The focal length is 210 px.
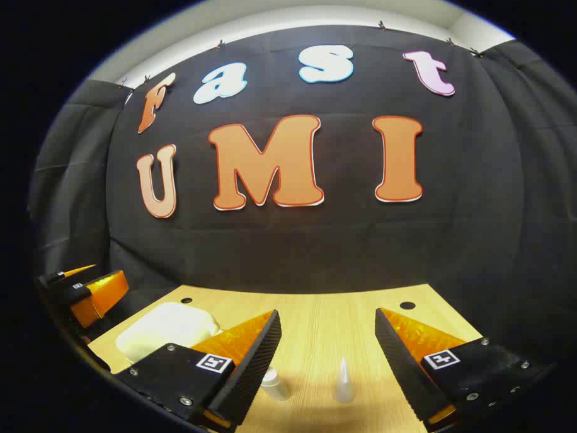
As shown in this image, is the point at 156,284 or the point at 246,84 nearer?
the point at 246,84

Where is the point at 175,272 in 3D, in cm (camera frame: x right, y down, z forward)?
(-51.1, 26.8, 76.5)

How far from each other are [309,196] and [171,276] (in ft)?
2.373

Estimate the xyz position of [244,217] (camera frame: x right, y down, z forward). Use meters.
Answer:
(-0.144, 0.004, 0.647)

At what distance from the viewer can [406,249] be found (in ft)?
1.955

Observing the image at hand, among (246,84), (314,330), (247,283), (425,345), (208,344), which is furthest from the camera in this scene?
(247,283)

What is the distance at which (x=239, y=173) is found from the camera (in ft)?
1.978

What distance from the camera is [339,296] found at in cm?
65.9

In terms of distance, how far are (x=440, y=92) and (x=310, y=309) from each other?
995 millimetres

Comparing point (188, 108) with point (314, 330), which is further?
point (188, 108)

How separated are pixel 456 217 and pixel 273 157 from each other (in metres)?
0.666

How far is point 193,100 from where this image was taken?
0.586 m

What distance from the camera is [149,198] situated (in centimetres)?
67.7

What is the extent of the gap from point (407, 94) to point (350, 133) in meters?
0.283

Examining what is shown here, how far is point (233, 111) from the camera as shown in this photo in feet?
1.871

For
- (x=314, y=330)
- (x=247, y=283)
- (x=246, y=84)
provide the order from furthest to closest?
(x=247, y=283) → (x=246, y=84) → (x=314, y=330)

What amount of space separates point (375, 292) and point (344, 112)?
702mm

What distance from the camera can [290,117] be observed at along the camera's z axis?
54.4 centimetres

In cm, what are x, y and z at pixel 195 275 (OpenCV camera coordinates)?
(-40.3, 27.1, 76.4)

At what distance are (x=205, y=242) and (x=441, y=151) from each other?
90.5cm

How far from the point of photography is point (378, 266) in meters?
0.626

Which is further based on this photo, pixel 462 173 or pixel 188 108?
pixel 188 108

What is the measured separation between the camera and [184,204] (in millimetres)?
673
